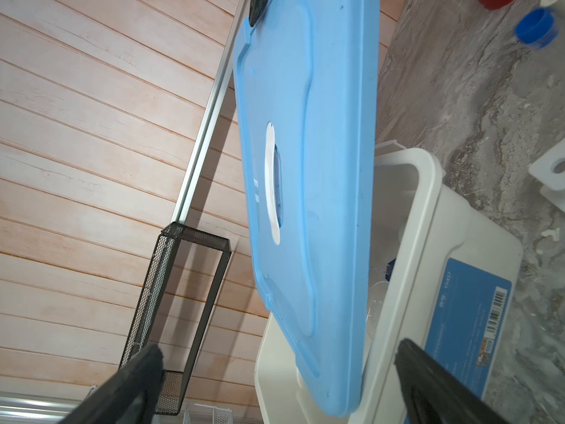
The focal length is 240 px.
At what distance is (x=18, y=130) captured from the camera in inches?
18.89

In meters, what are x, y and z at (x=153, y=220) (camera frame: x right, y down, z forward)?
(-0.307, 0.019, 0.556)

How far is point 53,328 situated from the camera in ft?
1.69

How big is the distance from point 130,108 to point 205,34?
230 mm

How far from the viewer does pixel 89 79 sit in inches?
19.77

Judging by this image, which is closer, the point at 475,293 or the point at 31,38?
the point at 475,293

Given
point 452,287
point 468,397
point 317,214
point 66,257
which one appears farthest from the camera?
point 66,257

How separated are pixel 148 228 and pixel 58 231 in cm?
18.0

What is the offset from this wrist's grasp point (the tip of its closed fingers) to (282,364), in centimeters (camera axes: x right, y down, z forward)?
(0.2, 18.2, 29.2)

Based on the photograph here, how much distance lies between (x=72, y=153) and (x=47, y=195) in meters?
0.10

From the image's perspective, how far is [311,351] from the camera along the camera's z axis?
0.20 metres

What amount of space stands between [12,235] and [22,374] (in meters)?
0.29

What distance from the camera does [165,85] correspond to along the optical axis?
1.764 ft

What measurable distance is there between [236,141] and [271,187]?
38.9cm

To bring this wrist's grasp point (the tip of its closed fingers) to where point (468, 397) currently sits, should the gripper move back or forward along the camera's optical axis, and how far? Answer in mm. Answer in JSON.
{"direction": "back", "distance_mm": 29}

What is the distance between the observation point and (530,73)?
0.30 metres

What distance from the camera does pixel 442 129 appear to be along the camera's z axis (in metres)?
0.40

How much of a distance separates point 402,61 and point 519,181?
0.41m

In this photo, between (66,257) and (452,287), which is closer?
(452,287)

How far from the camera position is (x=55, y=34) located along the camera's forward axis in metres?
0.48

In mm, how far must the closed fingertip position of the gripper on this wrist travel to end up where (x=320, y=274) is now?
90

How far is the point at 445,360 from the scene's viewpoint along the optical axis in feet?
0.69

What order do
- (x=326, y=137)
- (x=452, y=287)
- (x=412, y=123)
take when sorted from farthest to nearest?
(x=412, y=123) → (x=452, y=287) → (x=326, y=137)

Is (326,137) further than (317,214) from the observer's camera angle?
No

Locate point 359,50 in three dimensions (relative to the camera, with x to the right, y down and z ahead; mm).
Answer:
(39, -76, 122)

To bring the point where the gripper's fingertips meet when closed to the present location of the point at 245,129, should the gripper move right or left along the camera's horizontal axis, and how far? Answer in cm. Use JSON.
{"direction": "left", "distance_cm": 4.6}

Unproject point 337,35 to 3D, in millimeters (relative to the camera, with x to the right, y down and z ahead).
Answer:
(28, -87, 127)
